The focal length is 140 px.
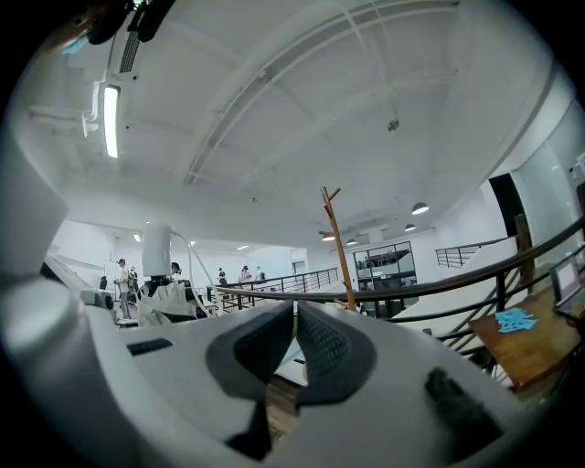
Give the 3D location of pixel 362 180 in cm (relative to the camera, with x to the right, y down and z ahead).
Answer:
(204.1, -163.8, 383.6)

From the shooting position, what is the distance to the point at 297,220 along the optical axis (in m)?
5.619

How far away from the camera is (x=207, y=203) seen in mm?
3328

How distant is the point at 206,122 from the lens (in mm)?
1596

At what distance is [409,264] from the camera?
19.802 feet

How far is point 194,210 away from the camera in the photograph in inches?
121.52

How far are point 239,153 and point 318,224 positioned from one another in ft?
15.325

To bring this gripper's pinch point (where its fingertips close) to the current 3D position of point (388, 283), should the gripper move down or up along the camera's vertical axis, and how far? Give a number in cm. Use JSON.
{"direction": "down", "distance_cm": 270.5}

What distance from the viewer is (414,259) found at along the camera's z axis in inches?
229.99

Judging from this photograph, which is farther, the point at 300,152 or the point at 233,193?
the point at 233,193

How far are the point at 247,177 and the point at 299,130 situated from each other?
179.6 centimetres

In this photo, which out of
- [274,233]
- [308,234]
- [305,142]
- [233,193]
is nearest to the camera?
[305,142]

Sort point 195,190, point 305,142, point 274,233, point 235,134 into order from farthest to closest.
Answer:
point 274,233
point 195,190
point 305,142
point 235,134

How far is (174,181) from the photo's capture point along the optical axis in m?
2.635

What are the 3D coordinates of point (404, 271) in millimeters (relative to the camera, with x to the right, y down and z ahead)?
(5805, 1982, 6133)

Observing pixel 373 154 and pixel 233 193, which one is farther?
pixel 233 193

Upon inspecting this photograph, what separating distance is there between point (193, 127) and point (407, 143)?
4399 mm

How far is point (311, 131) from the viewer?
229.6 cm

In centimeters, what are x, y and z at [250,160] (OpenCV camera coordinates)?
(-101.8, -167.3, 283.9)

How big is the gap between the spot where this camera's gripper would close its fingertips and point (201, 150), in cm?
305.8

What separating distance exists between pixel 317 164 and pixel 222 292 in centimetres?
352.8

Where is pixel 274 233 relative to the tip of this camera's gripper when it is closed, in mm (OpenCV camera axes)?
(-746, -67, 4779)

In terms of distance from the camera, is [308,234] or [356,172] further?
[308,234]

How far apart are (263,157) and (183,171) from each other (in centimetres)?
186.7

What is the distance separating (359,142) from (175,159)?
3943 millimetres

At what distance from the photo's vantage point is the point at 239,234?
397.6 cm

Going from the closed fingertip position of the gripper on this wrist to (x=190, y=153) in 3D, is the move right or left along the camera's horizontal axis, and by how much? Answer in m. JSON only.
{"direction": "left", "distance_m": 2.032}
